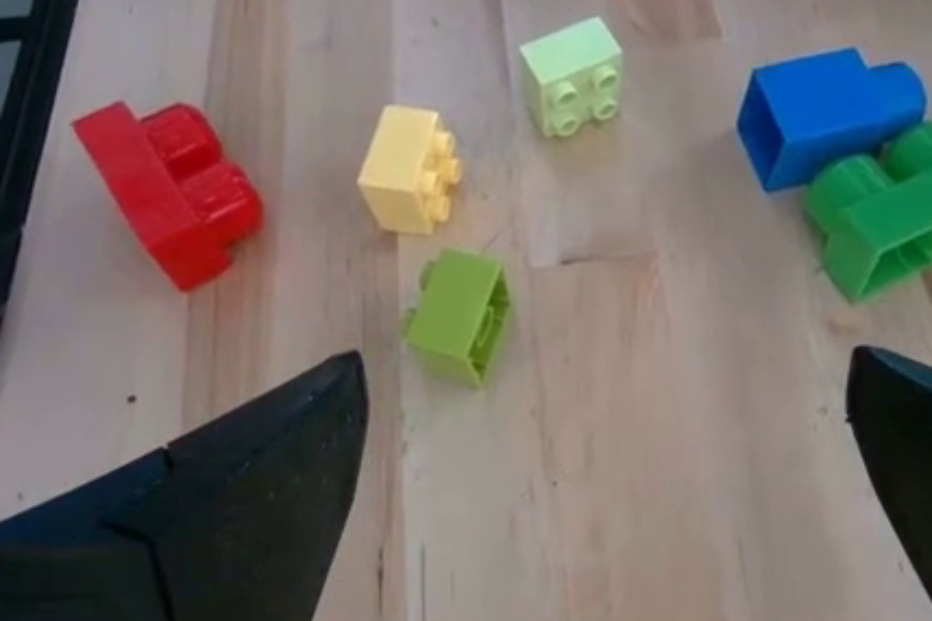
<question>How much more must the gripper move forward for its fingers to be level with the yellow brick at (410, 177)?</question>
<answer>12.8 centimeters.</answer>
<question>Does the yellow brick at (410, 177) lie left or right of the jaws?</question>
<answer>Left.</answer>
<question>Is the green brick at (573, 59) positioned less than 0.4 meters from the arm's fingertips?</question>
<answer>Yes.</answer>
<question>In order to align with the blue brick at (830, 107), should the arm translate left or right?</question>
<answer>Right.</answer>
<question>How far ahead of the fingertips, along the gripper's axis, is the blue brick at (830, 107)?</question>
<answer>14.2 centimeters.</answer>
